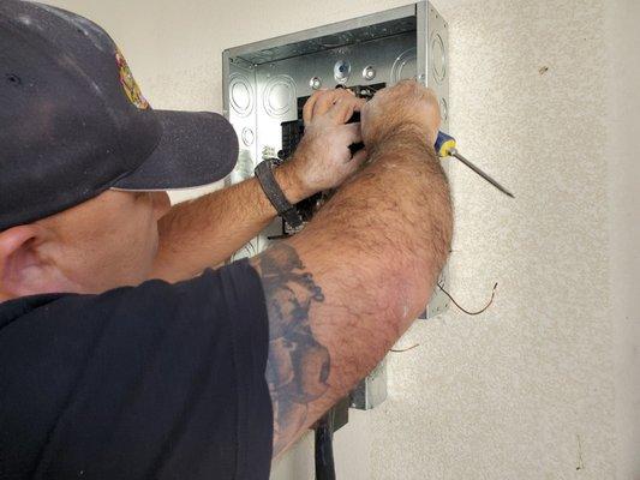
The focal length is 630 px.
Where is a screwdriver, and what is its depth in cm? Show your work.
Position in the image: (452, 151)
Endpoints: (436, 139), (514, 197)
Span in pixels = sqrt((514 - 436)^2 + (197 - 139)^2) = 97 px
Physical span: about 10.6 cm
Depth = focal length * physical span / span in pixels = 630 * 10.6 / 97 = 68.8 cm
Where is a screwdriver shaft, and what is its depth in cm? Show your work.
Position in the image: (479, 172)
Endpoints: (449, 150), (514, 197)
Span in pixels = sqrt((514 - 449)^2 + (197 - 150)^2) = 80 px
Physical span: about 8.8 cm
Depth = focal length * physical span / span in pixels = 630 * 8.8 / 80 = 69.3 cm
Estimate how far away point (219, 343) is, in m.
0.48
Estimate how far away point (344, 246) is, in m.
0.52
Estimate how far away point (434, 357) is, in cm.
88.3
